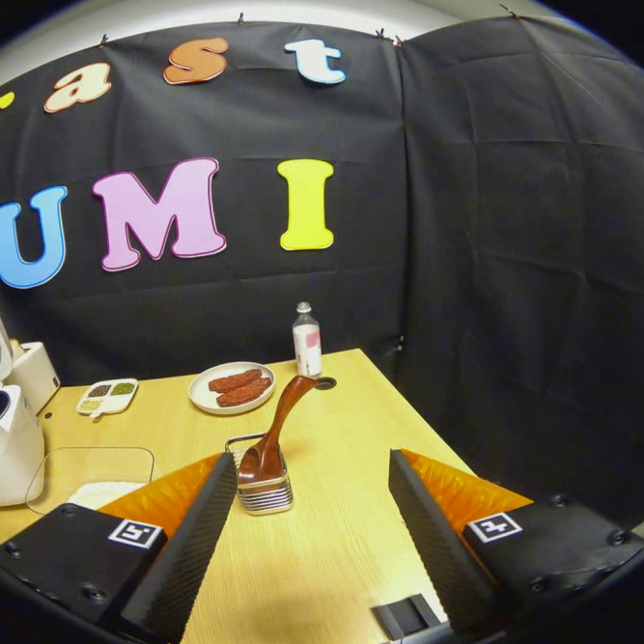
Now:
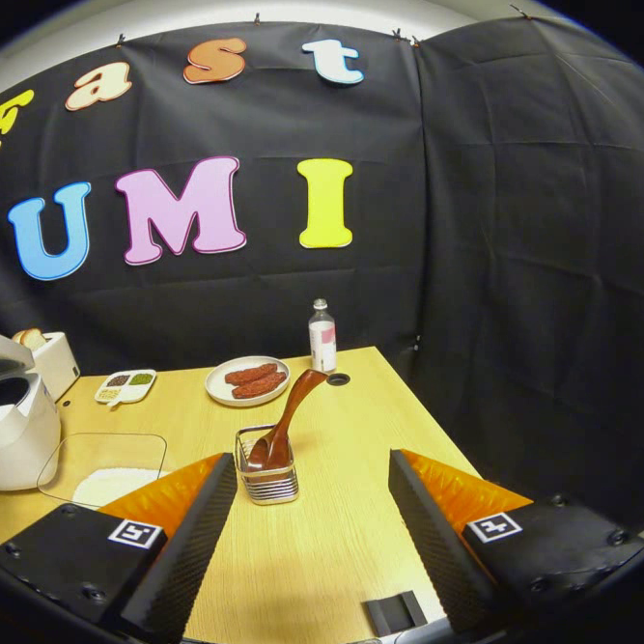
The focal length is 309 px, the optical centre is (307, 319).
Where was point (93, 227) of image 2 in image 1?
[69, 232]
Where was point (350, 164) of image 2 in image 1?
[330, 164]
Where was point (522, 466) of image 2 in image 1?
[516, 465]
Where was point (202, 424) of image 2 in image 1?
[188, 434]
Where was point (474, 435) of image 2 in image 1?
[463, 434]
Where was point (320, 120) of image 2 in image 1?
[301, 120]
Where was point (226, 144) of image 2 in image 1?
[205, 145]
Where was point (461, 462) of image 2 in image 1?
[457, 463]
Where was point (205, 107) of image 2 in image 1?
[184, 108]
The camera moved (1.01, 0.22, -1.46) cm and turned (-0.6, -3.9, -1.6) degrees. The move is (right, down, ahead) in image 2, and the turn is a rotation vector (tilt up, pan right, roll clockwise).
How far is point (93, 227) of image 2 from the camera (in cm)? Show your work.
In image 1: (69, 232)
Lens distortion: too large to triangulate
Estimated depth: about 69.0 cm
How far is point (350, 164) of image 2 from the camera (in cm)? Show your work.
In image 1: (330, 164)
Lens distortion: too large to triangulate
Estimated depth: about 80.7 cm
